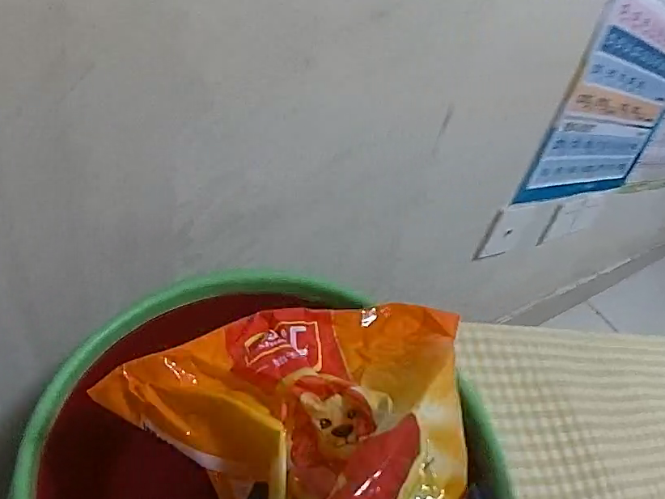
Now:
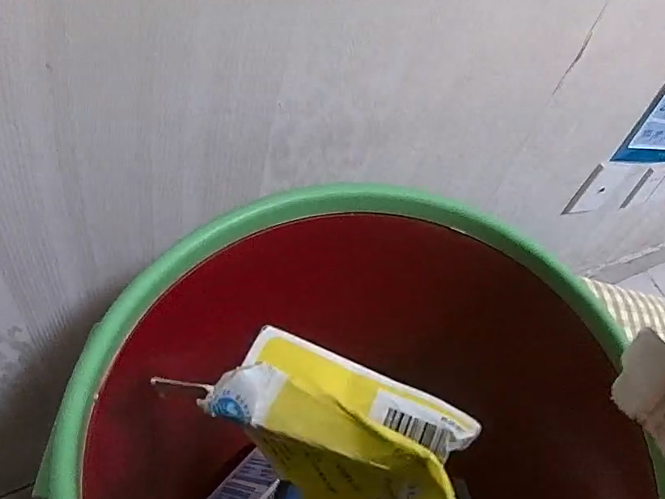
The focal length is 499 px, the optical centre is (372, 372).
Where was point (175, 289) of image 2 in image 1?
[95, 362]
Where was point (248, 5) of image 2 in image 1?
[137, 132]
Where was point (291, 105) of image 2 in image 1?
[187, 205]
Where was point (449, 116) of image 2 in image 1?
[331, 192]
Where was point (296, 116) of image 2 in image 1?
[193, 213]
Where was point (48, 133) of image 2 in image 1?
[0, 246]
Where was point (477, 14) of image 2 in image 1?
[336, 102]
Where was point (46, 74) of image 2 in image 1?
out of view
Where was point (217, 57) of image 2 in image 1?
[120, 176]
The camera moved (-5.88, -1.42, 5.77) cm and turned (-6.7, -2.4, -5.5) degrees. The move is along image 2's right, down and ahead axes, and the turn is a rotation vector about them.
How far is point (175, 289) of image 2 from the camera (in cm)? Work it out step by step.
Same point in image 1: (95, 362)
Lens distortion: too large to triangulate
Estimated depth: about 18.2 cm
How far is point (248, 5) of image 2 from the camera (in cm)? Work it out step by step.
Same point in image 1: (137, 132)
Lens distortion: too large to triangulate
Estimated depth: about 18.4 cm
